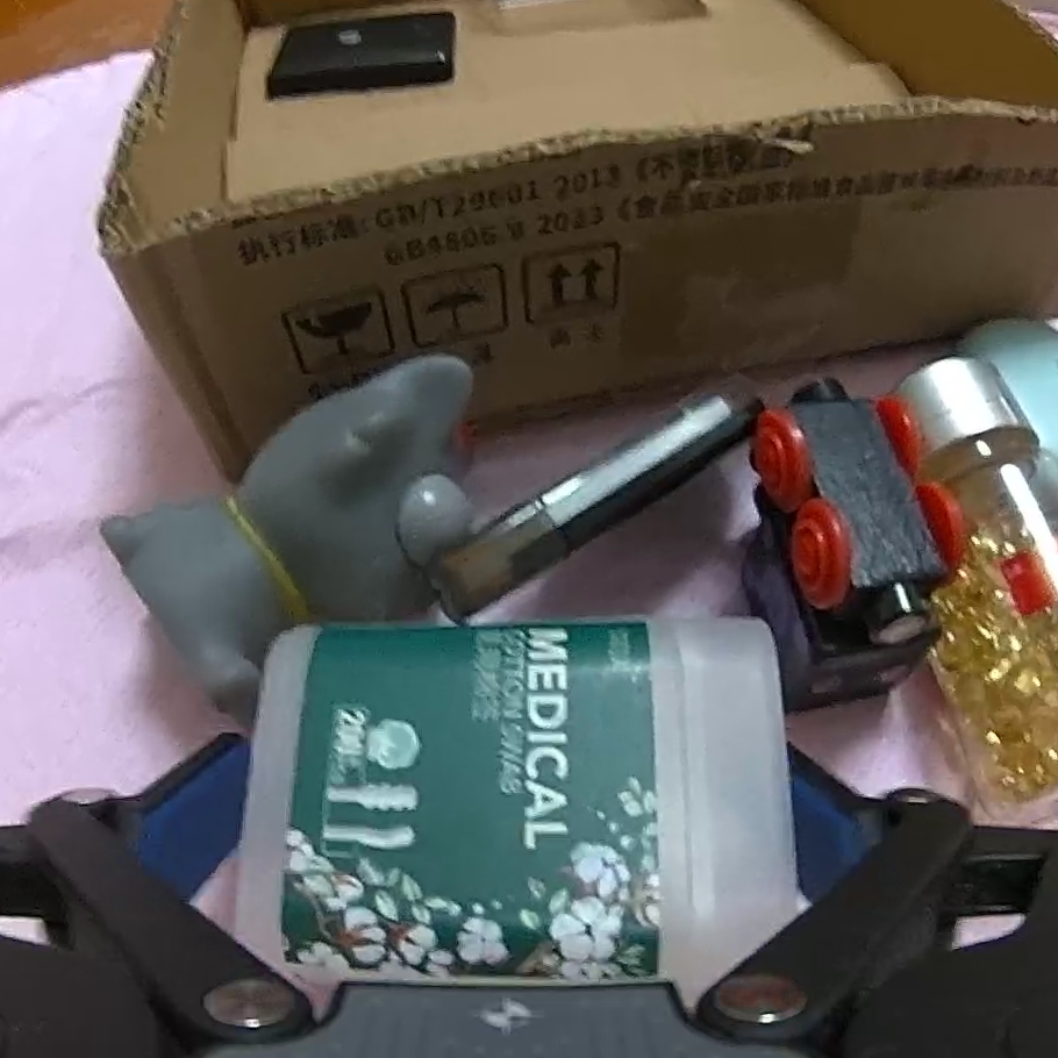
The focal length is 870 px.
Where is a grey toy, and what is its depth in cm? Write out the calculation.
Pixel: (337, 519)
Edges: (162, 629), (455, 465)
Apparent size = √((455 - 162)² + (629 - 465)²) = 336 px
Physical size ≈ 6.0 cm
Depth = focal length × physical size / apparent size = 870 × 6.0 / 336 = 15.5 cm
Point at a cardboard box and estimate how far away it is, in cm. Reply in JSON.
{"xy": [853, 151], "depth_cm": 15.3}
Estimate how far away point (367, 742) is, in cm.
11.8
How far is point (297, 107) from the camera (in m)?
0.271
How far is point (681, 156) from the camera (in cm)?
15.0
